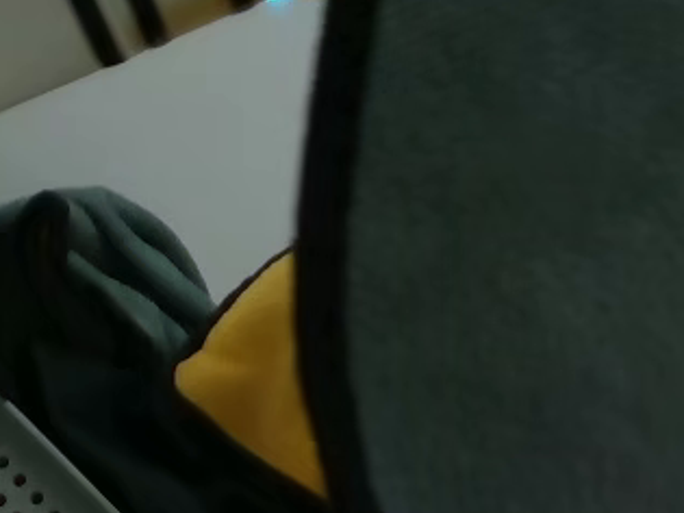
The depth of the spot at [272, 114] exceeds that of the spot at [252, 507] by 25.5 centimeters.
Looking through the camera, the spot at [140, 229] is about 61.5 centimeters away.
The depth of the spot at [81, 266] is 53.3 centimeters.
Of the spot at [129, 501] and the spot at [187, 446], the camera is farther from the spot at [187, 446].
